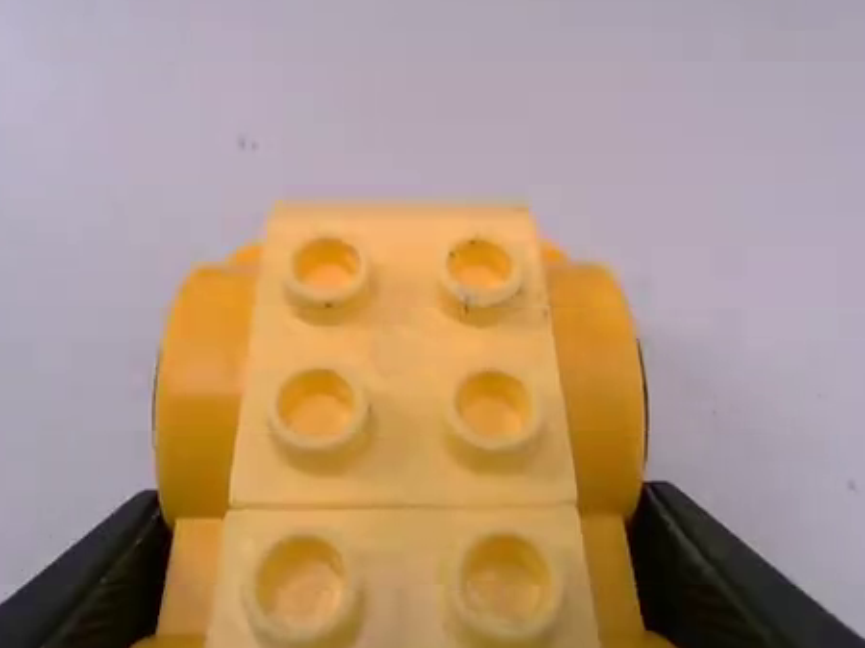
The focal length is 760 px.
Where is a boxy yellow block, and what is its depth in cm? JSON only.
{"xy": [402, 385], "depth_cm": 7.0}
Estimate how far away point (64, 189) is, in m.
0.14
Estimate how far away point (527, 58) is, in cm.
16.6
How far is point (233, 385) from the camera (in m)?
0.08
